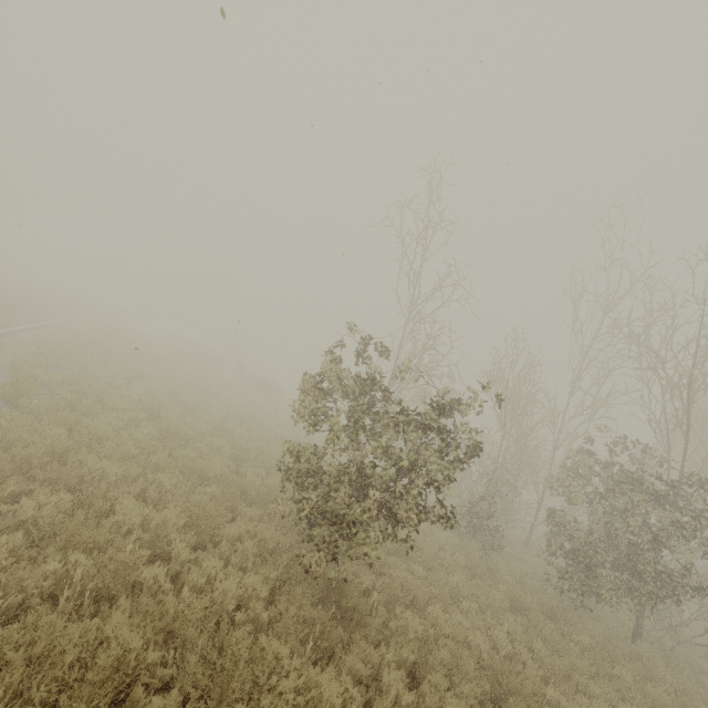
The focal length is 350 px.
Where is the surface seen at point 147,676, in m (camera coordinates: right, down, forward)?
(-2.02, 3.16, 3.46)

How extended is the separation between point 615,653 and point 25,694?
11230mm

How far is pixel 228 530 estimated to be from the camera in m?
6.71

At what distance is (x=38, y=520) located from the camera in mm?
5012

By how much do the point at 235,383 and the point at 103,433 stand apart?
23.3 m

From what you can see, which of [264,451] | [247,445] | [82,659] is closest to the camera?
[82,659]

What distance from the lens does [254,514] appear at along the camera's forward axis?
8.01 m

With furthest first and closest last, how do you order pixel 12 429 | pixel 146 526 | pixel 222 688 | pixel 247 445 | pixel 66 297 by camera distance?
pixel 66 297 > pixel 247 445 > pixel 12 429 > pixel 146 526 > pixel 222 688

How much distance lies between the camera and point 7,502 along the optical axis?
5332 mm

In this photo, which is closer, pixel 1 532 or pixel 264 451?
pixel 1 532

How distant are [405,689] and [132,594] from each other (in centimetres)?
381

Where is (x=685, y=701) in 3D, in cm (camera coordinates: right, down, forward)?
(686, 720, 732)

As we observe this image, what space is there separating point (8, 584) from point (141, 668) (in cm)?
170

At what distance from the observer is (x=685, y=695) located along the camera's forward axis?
8.39 meters

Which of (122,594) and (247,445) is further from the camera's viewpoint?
(247,445)

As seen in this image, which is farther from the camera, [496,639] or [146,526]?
[496,639]

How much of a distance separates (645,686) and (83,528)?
1230 cm

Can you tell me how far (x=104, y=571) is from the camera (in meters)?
4.54

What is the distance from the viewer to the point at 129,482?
7.12 metres

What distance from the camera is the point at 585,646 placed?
8688mm

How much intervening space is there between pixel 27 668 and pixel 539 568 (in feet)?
49.5
